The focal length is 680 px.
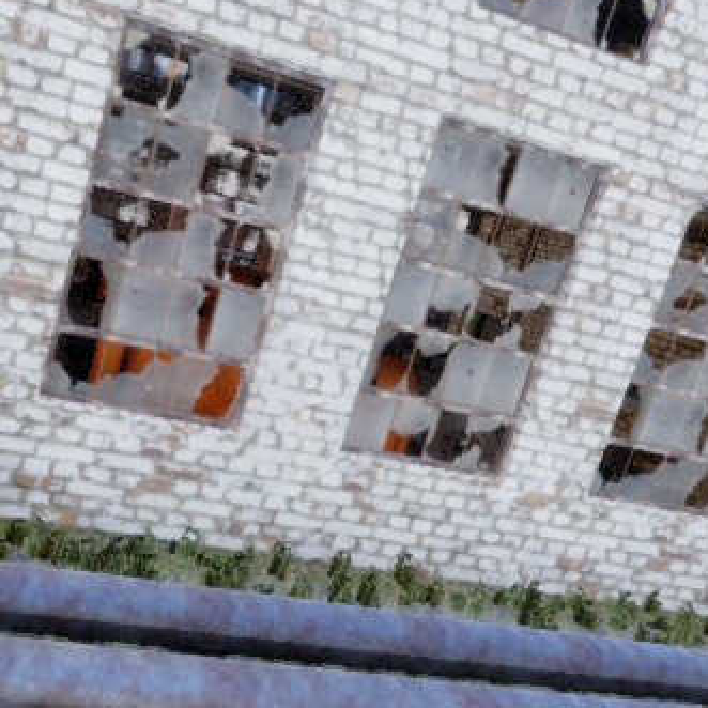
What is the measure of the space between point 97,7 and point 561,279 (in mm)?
7864

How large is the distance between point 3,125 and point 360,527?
25.7ft

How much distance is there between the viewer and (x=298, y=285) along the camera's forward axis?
9.65m

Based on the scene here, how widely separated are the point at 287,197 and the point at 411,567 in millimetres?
19347

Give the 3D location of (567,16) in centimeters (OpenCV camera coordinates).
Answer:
(494, -810, 1695)

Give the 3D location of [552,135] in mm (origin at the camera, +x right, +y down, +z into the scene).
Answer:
(2779, -3201, 10426)

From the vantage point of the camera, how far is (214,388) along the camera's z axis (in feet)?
41.5

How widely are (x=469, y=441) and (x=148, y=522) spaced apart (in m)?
7.52

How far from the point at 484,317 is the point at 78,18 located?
23933 mm

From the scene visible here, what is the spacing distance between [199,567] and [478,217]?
24432mm

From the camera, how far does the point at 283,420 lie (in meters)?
10.2

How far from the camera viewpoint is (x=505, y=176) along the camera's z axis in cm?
3046

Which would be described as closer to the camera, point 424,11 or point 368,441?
point 424,11

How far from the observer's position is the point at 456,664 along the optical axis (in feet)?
25.8

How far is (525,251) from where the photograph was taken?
28.7 m

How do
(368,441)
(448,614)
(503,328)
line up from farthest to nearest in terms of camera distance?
(503,328)
(368,441)
(448,614)

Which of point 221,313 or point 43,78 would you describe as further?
point 221,313

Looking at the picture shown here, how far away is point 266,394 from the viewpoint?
32.6 feet

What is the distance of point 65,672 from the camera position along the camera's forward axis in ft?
17.3

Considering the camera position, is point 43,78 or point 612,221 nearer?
point 43,78

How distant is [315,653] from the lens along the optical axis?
283 inches

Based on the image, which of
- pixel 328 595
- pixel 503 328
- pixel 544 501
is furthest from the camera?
pixel 503 328

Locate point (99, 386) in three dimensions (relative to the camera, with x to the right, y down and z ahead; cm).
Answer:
(-454, 57, 1161)
